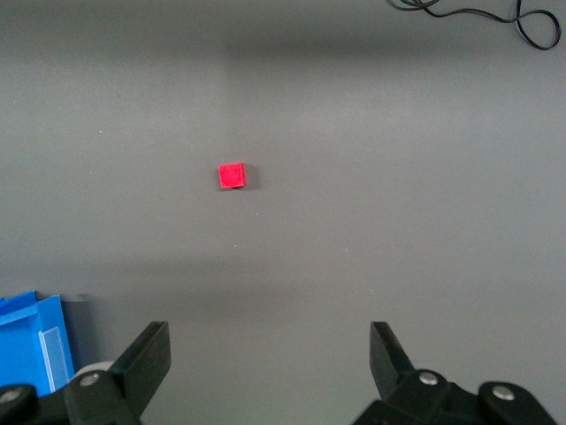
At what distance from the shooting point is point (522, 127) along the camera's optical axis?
0.552 meters

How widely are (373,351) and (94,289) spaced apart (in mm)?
606

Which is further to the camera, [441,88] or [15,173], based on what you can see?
[15,173]

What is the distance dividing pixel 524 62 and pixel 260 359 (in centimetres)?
66.4

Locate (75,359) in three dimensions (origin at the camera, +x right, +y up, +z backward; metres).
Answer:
(-0.388, -0.270, -0.628)

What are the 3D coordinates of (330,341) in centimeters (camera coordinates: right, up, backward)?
(8.0, -22.8, -61.0)

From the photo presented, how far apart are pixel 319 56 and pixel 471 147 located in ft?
0.951

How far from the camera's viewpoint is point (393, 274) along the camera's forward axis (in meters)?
0.590

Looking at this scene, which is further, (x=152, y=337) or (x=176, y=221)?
(x=176, y=221)

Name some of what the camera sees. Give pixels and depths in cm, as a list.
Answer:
- red cube [233, 175]: 56.3 cm

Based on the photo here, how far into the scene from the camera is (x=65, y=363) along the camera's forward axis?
1.938 feet

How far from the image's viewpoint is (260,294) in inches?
23.71

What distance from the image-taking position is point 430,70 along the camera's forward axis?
54.5 cm

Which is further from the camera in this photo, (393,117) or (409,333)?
(409,333)

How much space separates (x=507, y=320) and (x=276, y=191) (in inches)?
18.23

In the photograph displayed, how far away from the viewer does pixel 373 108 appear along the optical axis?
0.555m

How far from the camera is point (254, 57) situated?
55.0 cm

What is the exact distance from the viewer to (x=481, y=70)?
0.543 meters
